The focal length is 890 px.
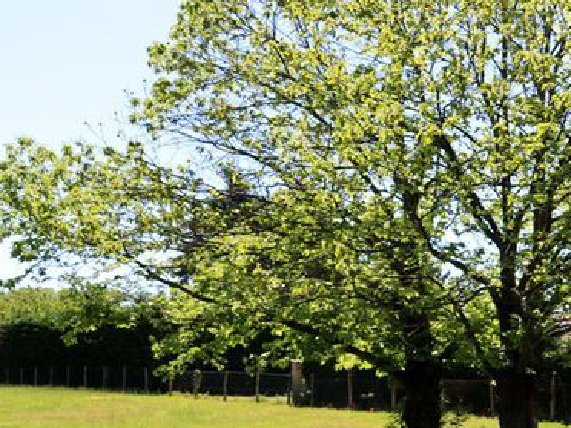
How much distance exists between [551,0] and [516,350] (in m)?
5.71

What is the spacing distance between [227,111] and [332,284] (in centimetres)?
403

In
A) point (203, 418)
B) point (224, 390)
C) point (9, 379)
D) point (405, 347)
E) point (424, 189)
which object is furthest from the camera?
point (9, 379)

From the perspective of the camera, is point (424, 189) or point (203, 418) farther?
point (203, 418)

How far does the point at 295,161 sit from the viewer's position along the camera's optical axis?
1523cm

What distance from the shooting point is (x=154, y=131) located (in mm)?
16293

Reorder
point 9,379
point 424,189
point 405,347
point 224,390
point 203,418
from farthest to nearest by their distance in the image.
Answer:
point 9,379 > point 224,390 > point 203,418 > point 405,347 > point 424,189

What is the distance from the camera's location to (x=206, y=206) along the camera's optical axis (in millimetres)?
15433

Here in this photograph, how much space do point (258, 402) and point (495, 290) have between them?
72.0 ft

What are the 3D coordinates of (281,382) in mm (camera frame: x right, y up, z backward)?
(-155, -7071, -37033)

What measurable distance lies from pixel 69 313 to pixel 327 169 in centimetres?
572

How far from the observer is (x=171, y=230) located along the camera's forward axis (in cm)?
1538

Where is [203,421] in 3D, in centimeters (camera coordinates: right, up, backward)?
(-247, -624, -2668)

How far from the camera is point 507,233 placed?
12596 mm

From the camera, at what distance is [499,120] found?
13.1 meters

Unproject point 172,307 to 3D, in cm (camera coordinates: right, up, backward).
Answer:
(-213, -177, -1685)

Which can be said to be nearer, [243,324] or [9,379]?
[243,324]

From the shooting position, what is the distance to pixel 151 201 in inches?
622

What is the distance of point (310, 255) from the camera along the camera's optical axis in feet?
45.5

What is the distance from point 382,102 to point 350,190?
145 centimetres

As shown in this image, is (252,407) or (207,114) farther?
(252,407)

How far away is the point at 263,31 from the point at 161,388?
30.4 meters

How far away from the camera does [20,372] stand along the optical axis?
55219 millimetres
